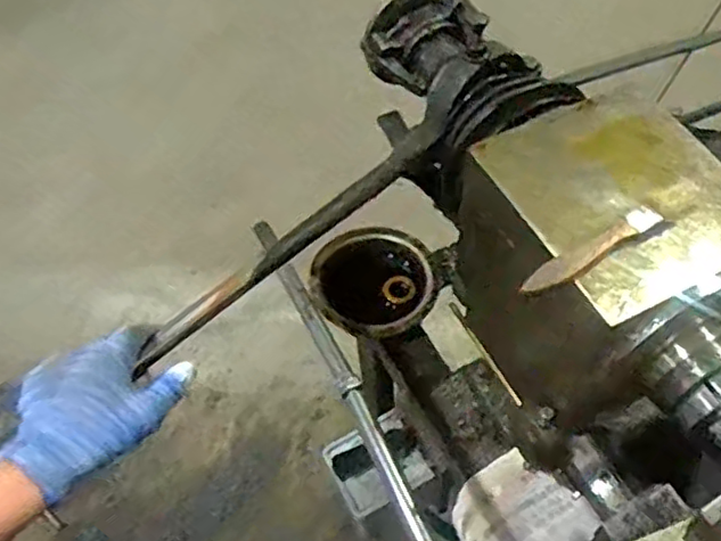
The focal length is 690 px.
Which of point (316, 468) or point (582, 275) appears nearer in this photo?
point (582, 275)

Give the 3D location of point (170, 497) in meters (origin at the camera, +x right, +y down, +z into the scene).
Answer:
(-0.380, 0.458, 1.422)

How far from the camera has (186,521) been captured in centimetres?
139.4

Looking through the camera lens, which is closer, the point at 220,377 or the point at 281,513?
the point at 281,513

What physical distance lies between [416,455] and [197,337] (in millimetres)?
936

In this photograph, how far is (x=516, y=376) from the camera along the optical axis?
0.581 m

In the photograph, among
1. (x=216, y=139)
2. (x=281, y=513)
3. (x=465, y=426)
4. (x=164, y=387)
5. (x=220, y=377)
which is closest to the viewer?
(x=164, y=387)

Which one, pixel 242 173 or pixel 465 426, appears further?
pixel 242 173

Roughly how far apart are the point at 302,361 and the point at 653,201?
1.233 metres

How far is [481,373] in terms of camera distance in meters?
0.711

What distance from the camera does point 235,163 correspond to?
1.108 m

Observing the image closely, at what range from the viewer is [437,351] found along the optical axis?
2.424 ft

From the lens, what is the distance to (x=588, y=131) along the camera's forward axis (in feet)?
1.666

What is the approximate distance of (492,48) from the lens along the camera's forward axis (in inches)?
25.05

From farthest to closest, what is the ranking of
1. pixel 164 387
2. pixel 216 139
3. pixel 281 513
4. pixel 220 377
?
pixel 220 377 → pixel 281 513 → pixel 216 139 → pixel 164 387

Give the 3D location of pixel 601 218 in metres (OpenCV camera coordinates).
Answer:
(0.164, -0.036, 0.459)

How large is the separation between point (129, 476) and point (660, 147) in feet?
4.190

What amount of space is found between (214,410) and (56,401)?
1082mm

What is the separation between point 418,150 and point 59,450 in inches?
14.27

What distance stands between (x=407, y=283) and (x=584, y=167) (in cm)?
29.4

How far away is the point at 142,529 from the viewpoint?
1382 mm

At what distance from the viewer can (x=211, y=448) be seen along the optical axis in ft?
4.888

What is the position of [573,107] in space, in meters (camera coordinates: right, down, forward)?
(0.164, -0.125, 0.529)
